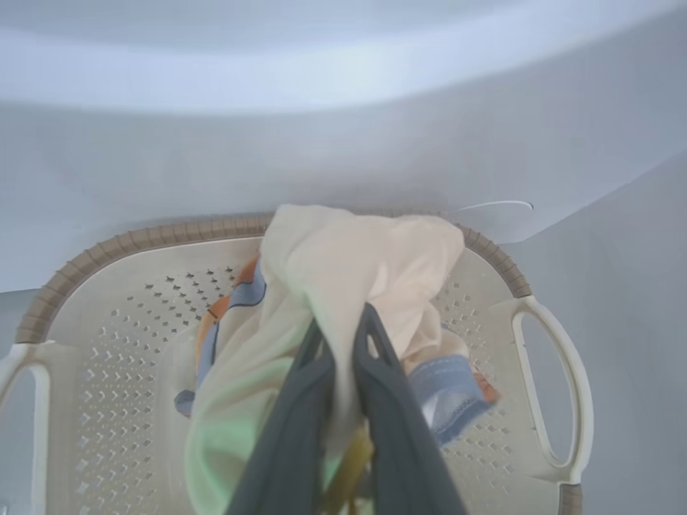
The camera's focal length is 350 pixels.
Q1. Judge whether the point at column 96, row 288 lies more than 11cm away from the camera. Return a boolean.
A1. True

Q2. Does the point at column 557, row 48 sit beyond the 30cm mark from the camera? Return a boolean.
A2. False

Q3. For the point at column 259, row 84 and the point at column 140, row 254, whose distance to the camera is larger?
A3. The point at column 140, row 254.

